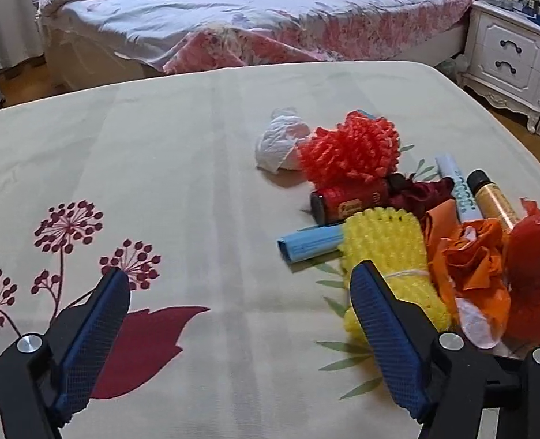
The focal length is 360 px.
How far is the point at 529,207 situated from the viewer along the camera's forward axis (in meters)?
0.164

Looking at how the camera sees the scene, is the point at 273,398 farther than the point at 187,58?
No

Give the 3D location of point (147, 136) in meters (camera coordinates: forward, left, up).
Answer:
(0.310, 0.113, 0.076)

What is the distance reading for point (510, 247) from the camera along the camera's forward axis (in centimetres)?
16.3

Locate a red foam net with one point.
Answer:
(350,150)

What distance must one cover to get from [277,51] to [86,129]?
43.3 centimetres

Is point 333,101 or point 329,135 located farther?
point 333,101

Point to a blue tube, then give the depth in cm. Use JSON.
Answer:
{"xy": [310, 246], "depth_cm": 21.0}

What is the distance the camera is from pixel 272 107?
0.345m

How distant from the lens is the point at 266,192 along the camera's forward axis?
0.846ft

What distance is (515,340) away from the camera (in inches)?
6.58

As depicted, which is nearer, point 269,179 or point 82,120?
point 269,179

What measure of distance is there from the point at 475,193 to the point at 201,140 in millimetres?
235

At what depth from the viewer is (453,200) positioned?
0.732 feet

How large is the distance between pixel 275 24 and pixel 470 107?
45.9 cm

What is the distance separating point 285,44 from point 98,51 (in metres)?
0.657

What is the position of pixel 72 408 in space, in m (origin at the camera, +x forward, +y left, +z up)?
(0.063, 0.043, -0.044)

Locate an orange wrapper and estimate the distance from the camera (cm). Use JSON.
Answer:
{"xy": [474, 271], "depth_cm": 15.0}

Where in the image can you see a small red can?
(350, 205)

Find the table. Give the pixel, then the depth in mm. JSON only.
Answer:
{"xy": [177, 150], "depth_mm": 292}

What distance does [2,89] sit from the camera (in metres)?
1.906

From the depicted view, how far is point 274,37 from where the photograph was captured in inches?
25.91

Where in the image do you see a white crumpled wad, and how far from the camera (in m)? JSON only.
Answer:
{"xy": [281, 147], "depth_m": 0.253}
